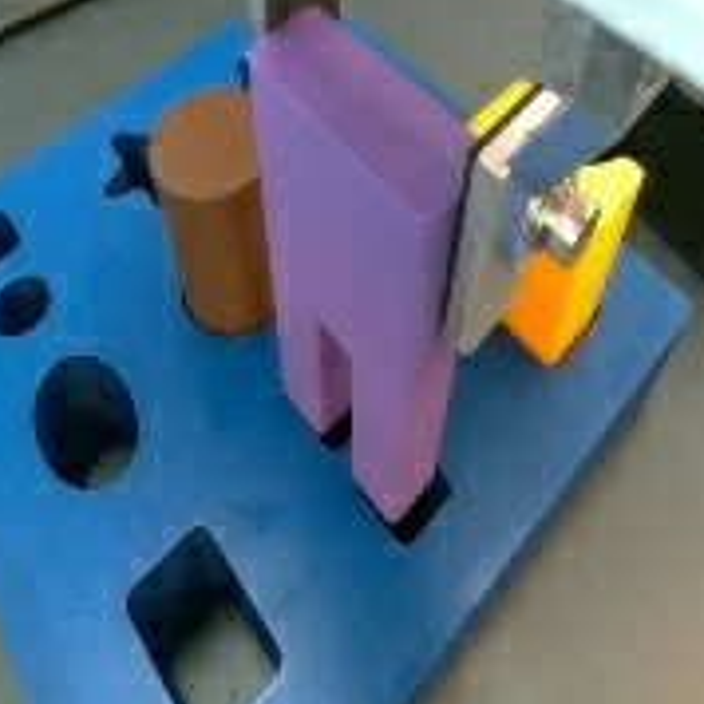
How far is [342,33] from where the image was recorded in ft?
0.459

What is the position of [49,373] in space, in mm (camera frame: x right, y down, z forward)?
(-108, 6, 218)

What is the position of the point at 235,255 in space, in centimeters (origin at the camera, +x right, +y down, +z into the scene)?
(-3.8, -2.4, 19.9)

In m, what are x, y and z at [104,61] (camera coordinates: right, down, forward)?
(-0.154, -0.136, 0.380)

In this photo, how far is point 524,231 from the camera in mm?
115

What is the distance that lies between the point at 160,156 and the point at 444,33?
0.252m

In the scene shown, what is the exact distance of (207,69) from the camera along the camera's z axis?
29.3 cm

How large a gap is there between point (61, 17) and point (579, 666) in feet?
1.351

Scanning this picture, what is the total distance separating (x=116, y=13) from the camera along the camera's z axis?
40.2 cm

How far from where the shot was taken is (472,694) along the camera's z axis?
217 millimetres

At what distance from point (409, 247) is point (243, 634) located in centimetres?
14.8

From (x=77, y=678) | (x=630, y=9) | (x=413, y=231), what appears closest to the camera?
(x=630, y=9)

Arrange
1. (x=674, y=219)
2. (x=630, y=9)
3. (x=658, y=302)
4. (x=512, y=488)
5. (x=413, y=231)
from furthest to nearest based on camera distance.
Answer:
(x=674, y=219), (x=658, y=302), (x=512, y=488), (x=413, y=231), (x=630, y=9)

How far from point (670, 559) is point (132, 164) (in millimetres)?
259

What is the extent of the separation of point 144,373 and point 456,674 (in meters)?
0.136

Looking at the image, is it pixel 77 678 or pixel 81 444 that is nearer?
pixel 77 678

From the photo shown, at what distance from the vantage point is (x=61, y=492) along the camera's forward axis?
197 millimetres

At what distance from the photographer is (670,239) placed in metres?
0.306

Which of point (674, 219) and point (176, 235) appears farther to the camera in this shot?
point (674, 219)

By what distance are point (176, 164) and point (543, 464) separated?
137 mm

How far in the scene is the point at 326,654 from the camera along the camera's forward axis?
175 millimetres

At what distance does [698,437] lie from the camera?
260mm

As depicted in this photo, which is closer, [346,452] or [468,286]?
[468,286]
